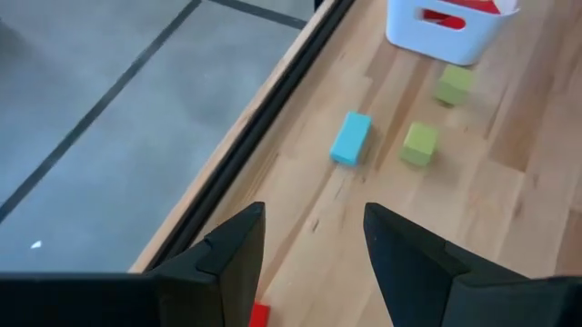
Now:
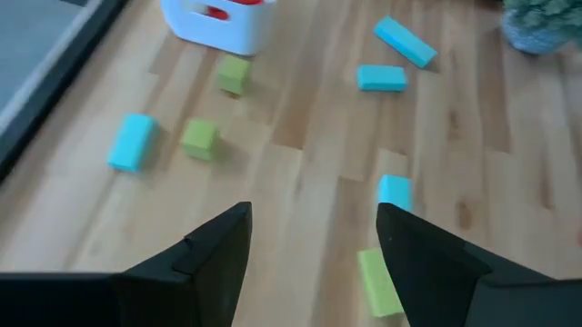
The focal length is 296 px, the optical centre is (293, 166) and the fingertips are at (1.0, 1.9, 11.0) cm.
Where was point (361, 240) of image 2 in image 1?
out of view
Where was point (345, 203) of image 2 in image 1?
[575, 239]
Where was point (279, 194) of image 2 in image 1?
[496, 215]
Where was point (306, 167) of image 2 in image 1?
[529, 191]
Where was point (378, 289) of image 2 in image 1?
out of view
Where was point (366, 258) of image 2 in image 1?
out of view
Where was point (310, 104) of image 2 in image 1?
[536, 123]
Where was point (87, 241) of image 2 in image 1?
[308, 219]
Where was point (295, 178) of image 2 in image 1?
[514, 200]
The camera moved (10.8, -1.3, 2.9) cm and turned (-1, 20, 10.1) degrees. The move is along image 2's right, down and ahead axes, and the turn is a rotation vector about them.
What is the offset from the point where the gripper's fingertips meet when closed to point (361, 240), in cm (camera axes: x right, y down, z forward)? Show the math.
In image 1: out of view, so can't triangulate
Depth ≈ 29.8 cm
Right of the camera = (x - centre x) * depth / focal length = (361 - 293) * 29.8 / 296 = 6.8 cm
Down from the camera = (y - centre y) * depth / focal length = (240 - 166) * 29.8 / 296 = 7.5 cm
From the fingertips = (right, down, depth) - fingertips = (6.8, 7.5, 29.8) - (1.0, 1.9, 11.0) = (5.8, 5.6, 18.8) cm
Is that point where the fingertips would close? no
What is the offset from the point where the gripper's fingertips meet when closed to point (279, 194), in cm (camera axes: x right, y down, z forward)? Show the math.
In image 1: (496, 215)
Lens distortion: small
Without the rotation = (496, 215) rotated by (1, -20, -10.1) degrees = (373, 180)
Disparity in x = 373 - 279 = 94 px
Pixels from centre = 373 - 293 = 80 px
Depth = (focal length * move right - pixels from centre * move ahead) / disparity = (296 * 10.8 - 80 * 2.9) / 94 = (3196.8 - 232) / 94 = 2964.8 / 94 = 31.5 cm
Right of the camera = (x - centre x) * depth / focal length = (279 - 293) * 31.5 / 296 = -1.5 cm
Down from the camera = (y - centre y) * depth / focal length = (194 - 166) * 31.5 / 296 = 3.0 cm
From the fingertips = (right, down, depth) - fingertips = (-1.5, 3.0, 31.5) - (1.0, 1.9, 11.0) = (-2.5, 1.1, 20.5) cm
Is that point where the fingertips would close? no
